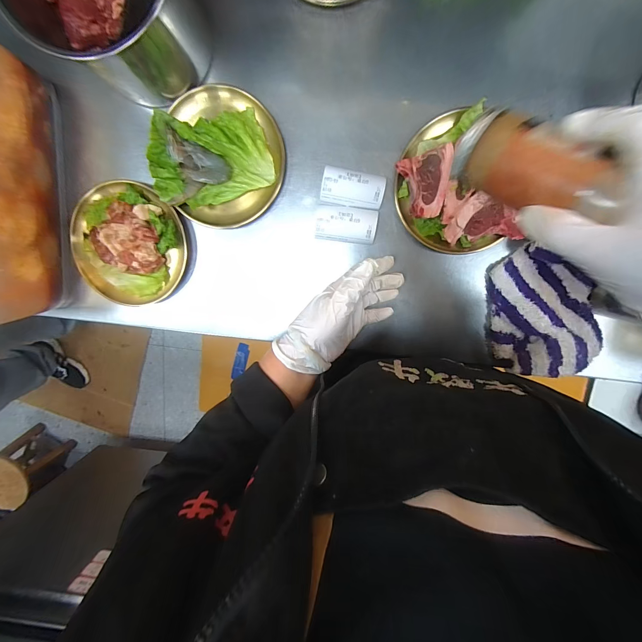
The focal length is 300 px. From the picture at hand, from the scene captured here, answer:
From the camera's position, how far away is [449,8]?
34.7cm

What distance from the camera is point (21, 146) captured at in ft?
1.143

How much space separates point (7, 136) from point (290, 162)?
317mm

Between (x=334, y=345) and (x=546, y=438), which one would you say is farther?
(x=334, y=345)

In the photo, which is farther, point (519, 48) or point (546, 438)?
point (519, 48)

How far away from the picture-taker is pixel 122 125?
15.85 inches

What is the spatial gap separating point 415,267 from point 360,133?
0.607 ft

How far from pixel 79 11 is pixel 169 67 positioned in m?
0.083

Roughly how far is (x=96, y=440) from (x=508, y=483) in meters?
1.802

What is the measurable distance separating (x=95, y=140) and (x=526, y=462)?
598 millimetres

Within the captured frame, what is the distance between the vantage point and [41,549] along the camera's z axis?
3.624ft

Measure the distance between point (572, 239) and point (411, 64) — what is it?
0.313 meters

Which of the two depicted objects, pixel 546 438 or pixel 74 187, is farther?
pixel 74 187

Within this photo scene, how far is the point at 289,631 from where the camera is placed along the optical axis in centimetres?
11.4

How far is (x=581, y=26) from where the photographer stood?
1.136ft

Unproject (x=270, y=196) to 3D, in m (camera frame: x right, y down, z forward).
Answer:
(-0.068, -0.166, 0.396)

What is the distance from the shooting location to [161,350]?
50.42 inches

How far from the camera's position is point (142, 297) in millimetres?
423

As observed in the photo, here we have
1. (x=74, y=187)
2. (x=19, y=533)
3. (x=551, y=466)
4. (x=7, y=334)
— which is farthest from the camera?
(x=19, y=533)

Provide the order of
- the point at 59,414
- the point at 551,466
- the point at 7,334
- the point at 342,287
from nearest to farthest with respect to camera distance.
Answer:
the point at 551,466, the point at 342,287, the point at 7,334, the point at 59,414

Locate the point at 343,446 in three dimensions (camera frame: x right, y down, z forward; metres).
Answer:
(0.014, 0.076, 0.181)

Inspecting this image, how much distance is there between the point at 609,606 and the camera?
115 mm

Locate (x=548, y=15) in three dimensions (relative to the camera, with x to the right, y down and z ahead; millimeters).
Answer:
(266, -356, 347)
